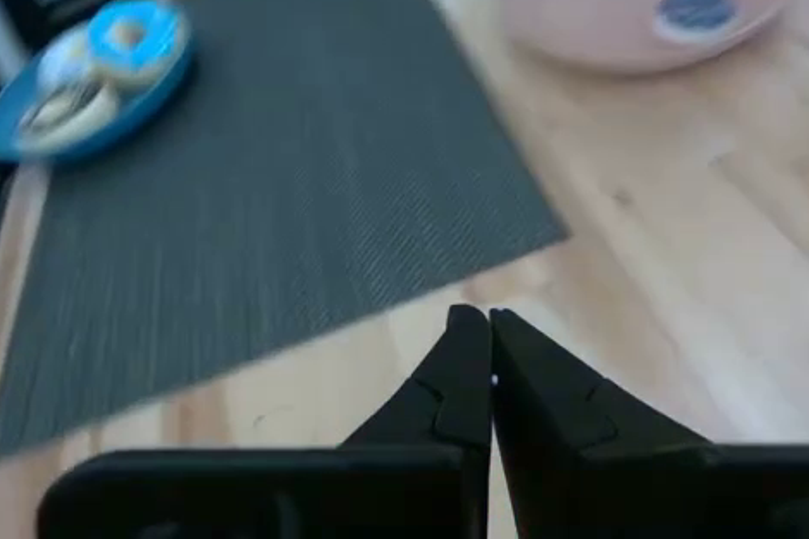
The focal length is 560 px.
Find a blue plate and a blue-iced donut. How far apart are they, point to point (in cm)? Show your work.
Blue plate: at (16, 99), depth ≈ 49.9 cm
Blue-iced donut: at (140, 30), depth ≈ 48.8 cm
Difference in the image plane ≈ 13.2 cm
Depth difference = 49.9 - 48.8 = 1.1 cm
Total distance = √(difference in the image plane² + depth difference²) = √(13.2² + 1.1²) = 13.2 cm
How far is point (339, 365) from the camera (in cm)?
29.2
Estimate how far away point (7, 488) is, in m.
0.300
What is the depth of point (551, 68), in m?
0.384
